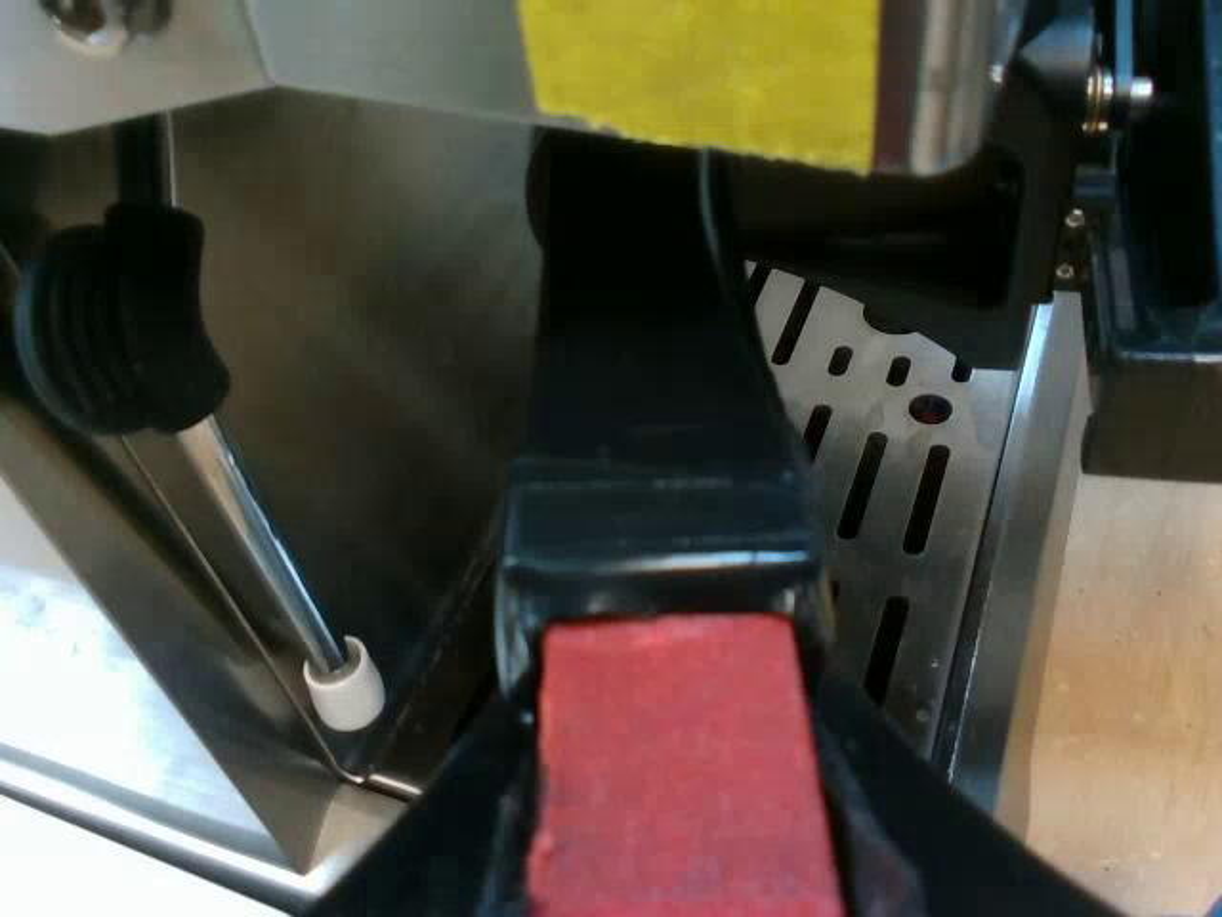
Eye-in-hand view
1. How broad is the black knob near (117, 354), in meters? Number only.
0.023
